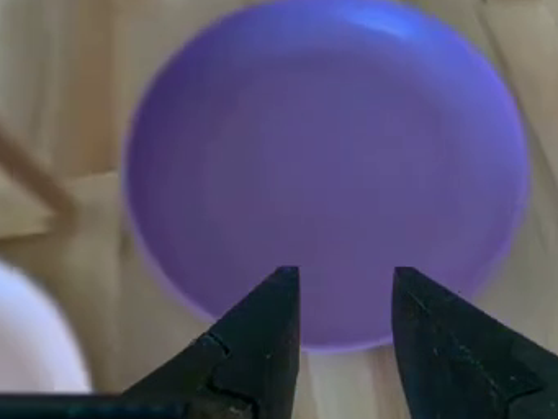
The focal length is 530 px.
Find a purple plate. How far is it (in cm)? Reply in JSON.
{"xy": [328, 151], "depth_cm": 28.7}
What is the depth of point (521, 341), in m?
0.07
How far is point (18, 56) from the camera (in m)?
0.33
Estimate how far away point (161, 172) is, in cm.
27.0
